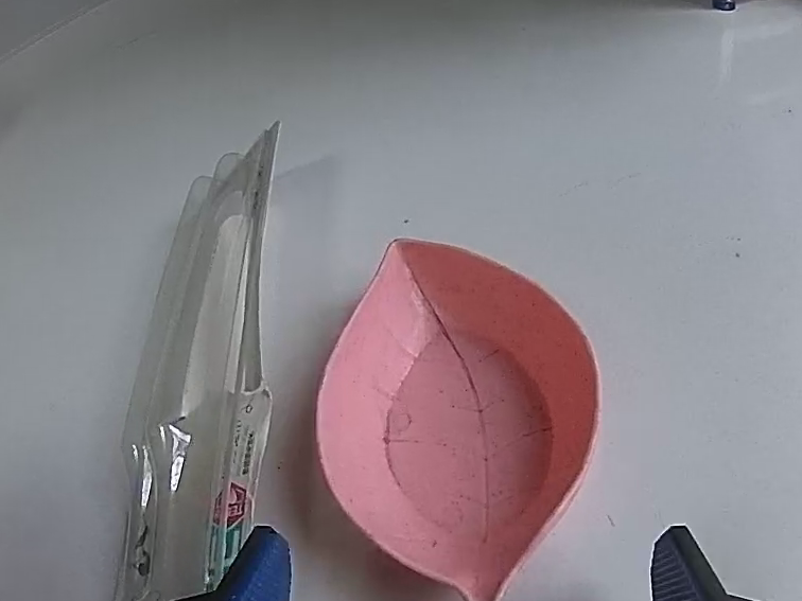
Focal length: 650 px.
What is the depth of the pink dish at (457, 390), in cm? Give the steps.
Actual size ≈ 7.1 cm
Edges: (373, 539), (536, 285)
Size in pixels = √((536 − 373)² + (539 − 285)²) = 302 px
Depth = focal length × actual size / size in pixels = 650 × 7.1 / 302 = 15.3 cm
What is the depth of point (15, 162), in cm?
30.6
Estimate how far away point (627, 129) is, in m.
0.220
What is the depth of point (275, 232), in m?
0.218
